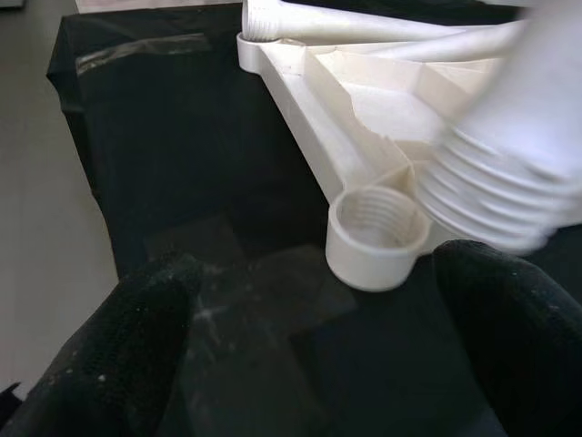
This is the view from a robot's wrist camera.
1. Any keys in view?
no
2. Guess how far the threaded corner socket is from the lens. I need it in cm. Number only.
22.6
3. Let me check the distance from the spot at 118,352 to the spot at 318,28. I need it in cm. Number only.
39.7
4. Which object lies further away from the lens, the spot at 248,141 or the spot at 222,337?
spot at 248,141
